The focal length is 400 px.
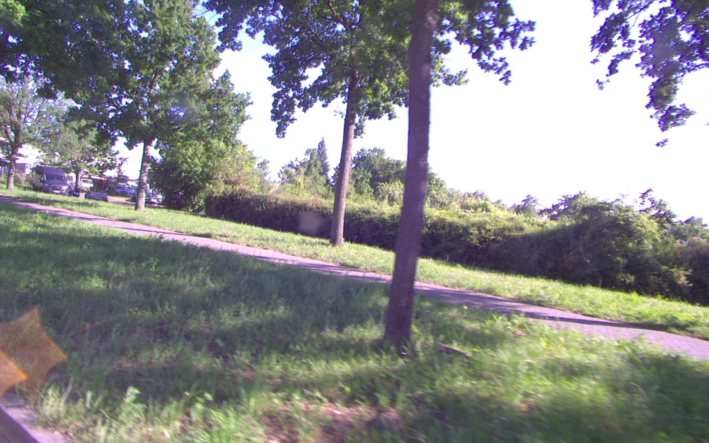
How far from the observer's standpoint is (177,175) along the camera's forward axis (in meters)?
31.3

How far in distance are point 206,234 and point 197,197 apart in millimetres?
21221

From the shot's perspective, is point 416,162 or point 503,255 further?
point 503,255

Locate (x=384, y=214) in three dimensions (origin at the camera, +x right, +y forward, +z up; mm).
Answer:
(1384, 18302, 286)

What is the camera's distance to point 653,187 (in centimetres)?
1703

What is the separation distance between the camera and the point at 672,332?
6.68 meters

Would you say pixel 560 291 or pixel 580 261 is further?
pixel 580 261

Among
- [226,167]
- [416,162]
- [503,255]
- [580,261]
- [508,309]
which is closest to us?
[416,162]

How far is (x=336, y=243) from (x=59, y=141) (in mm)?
23839

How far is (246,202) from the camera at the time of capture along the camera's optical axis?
84.3 ft

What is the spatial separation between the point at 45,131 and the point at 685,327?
105 ft

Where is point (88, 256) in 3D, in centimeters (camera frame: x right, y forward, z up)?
(-457, 681, -58)

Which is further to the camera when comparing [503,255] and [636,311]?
[503,255]

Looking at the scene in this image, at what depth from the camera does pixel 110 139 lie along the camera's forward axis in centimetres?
1992

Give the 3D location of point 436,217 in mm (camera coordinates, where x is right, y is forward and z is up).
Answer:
(3565, 17186, 158)

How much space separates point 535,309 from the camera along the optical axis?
736cm

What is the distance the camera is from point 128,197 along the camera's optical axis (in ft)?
166

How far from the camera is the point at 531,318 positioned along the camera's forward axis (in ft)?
21.3

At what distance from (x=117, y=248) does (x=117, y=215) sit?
9.80m

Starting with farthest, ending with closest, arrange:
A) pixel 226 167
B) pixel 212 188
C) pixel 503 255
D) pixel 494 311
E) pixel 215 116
pixel 226 167
pixel 212 188
pixel 215 116
pixel 503 255
pixel 494 311

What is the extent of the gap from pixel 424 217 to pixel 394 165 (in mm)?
69510

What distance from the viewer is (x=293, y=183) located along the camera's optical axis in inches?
1748

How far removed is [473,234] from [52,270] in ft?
42.4
